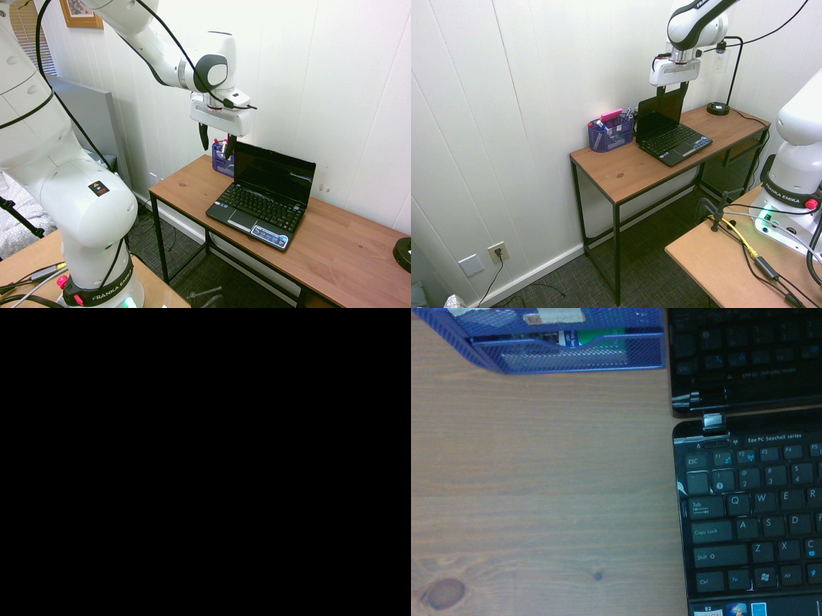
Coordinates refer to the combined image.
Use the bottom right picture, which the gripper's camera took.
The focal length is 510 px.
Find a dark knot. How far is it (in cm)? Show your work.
Pixel: (441, 594)
Edges: (428, 598), (464, 588)
Size in pixels = √((464 - 428)² + (598 - 588)²) = 37 px
Real size ≈ 2.6 cm
Depth = focal length · real size / size in pixels = 510 · 2.6 / 37 = 35.8 cm
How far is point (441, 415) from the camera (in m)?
0.37
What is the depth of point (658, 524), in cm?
35.6
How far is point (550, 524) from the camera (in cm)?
36.1
